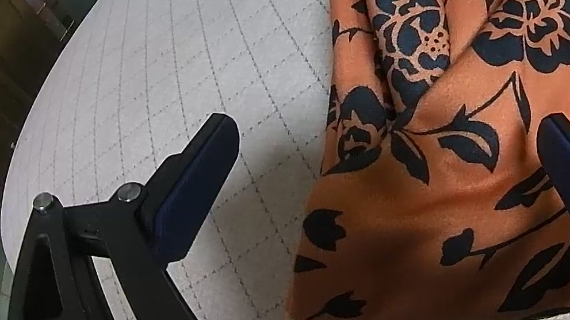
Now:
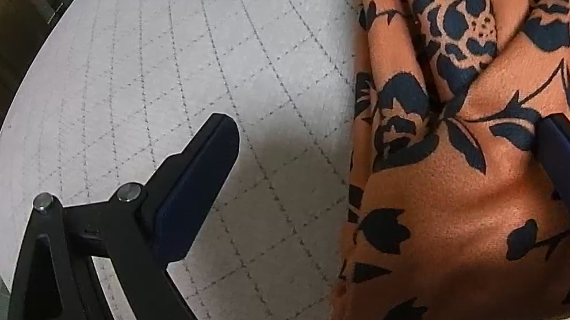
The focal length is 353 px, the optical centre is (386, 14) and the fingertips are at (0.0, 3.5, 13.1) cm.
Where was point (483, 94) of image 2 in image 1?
[431, 108]
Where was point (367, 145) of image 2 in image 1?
[333, 152]
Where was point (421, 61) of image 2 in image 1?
[379, 75]
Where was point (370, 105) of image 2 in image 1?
[336, 116]
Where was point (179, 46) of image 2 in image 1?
[180, 64]
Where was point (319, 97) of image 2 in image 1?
[302, 107]
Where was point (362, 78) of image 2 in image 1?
[333, 90]
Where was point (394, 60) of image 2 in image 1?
[353, 75]
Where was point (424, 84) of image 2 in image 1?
[381, 96]
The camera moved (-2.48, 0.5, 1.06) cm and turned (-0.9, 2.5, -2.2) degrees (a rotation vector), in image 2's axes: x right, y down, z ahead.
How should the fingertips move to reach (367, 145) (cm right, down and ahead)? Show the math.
Same point in image 1: (333, 152)
Lens distortion: small
Without the rotation = (333, 152) rotated by (0.9, -2.5, 2.2) degrees = (312, 144)
Shift in x = 312 − 367 = -55 px
Pixels from centre = 312 − 386 = -74 px
Depth = (focal length × move right − pixels from centre × move ahead) ÷ shift = (353 × (-2.48) − (-74) × 1.06) ÷ (-55) = (-875.44 − (-78.44)) ÷ (-55) = -797 ÷ (-55) = 14.5 cm
Right of the camera ≈ -0.8 cm
Down from the camera ≈ 5.7 cm
Offset = (right, down, depth) − fingertips = (-0.8, 5.7, 14.5) − (0.0, 3.5, 13.1) = (-0.8, 2.2, 1.4) cm
Between the fingers? no
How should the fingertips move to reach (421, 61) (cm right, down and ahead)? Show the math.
Same point in image 1: (379, 75)
Lens distortion: small
Without the rotation = (379, 75) rotated by (0.9, -2.5, 2.2) degrees = (361, 69)
Shift in x = 361 − 421 = -60 px
Pixels from centre = 361 − 386 = -25 px
Depth = (focal length × move right − pixels from centre × move ahead) ÷ shift = (353 × (-2.48) − (-25) × 1.06) ÷ (-60) = (-875.44 − (-26.5)) ÷ (-60) = -848.94 ÷ (-60) = 14.1 cm
Right of the camera = (x − centre x) × depth ÷ focal length = (421 − 386) × 14.1 ÷ 353 = 1.4 cm
Down from the camera = (y − centre y) × depth ÷ focal length = (61 − 14) × 14.1 ÷ 353 = 1.9 cm
Offset = (right, down, depth) − fingertips = (1.4, 1.9, 14.1) − (0.0, 3.5, 13.1) = (1.4, -1.6, 1.0) cm
Between the fingers? maybe
